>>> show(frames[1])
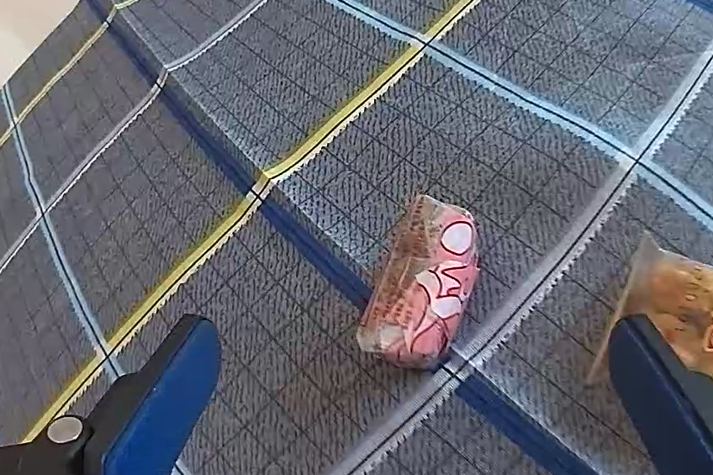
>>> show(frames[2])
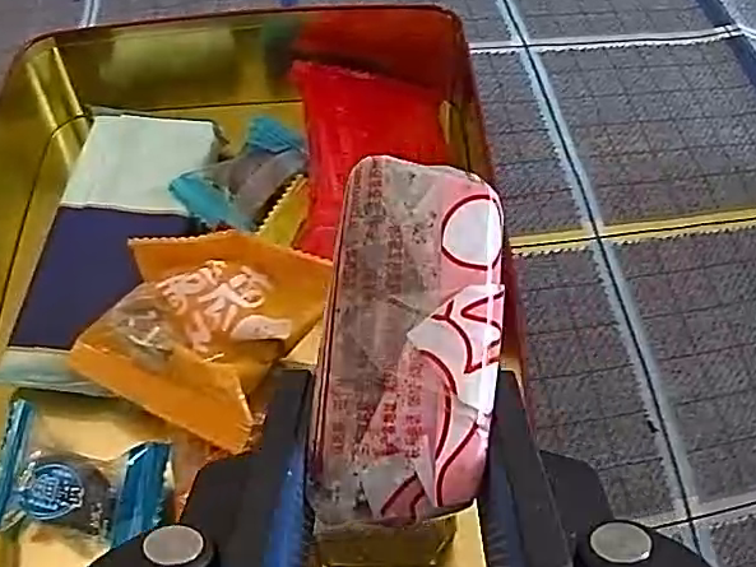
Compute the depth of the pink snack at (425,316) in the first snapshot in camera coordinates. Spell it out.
One hundred forty-seven millimetres

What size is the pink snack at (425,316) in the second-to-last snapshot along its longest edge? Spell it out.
Fifty-two millimetres

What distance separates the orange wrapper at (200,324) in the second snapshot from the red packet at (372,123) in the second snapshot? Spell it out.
One hundred seven millimetres

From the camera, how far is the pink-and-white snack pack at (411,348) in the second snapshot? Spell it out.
One hundred five millimetres

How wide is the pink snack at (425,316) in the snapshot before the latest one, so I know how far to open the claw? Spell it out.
Thirty millimetres

